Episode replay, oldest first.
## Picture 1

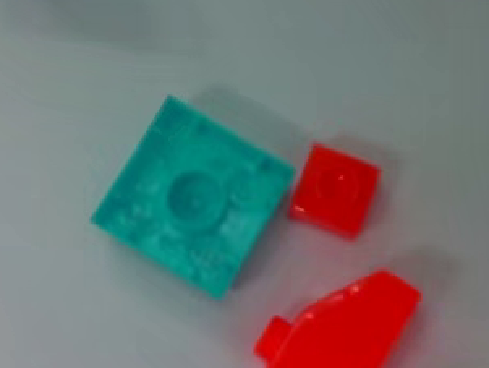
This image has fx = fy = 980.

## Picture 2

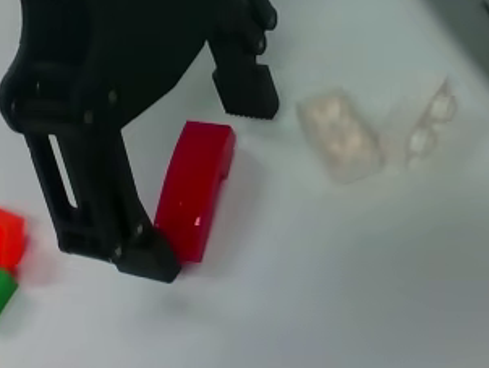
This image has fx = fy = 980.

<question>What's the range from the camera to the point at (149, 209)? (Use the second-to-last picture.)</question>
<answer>20.8 centimetres</answer>
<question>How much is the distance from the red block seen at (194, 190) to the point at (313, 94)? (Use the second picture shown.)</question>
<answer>6.0 centimetres</answer>
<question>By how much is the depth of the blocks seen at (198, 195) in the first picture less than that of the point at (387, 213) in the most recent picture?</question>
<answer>9.5 centimetres</answer>
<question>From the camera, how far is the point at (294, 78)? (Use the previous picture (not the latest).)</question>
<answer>22.2 centimetres</answer>
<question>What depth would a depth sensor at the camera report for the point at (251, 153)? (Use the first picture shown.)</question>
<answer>20.9 centimetres</answer>
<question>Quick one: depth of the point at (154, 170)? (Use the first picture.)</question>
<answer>20.9 centimetres</answer>
